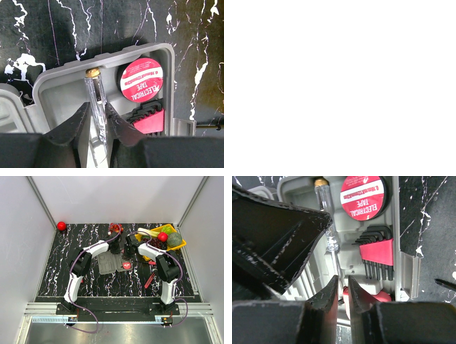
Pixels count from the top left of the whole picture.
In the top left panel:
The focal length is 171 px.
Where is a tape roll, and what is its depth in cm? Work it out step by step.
Location: (141, 82)
Edges: (125, 97), (159, 63)
Apparent span = sqrt((159 - 125)^2 + (97 - 63)^2) = 48 px
Actual span: about 4.1 cm
Depth = focal length * actual span / apparent span = 171 * 4.1 / 48 = 14.6 cm
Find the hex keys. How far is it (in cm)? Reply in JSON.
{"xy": [146, 117], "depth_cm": 17.4}
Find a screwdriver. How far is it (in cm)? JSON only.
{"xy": [95, 89], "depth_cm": 14.5}
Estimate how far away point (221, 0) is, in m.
0.17
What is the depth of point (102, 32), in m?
0.14
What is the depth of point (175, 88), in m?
0.20
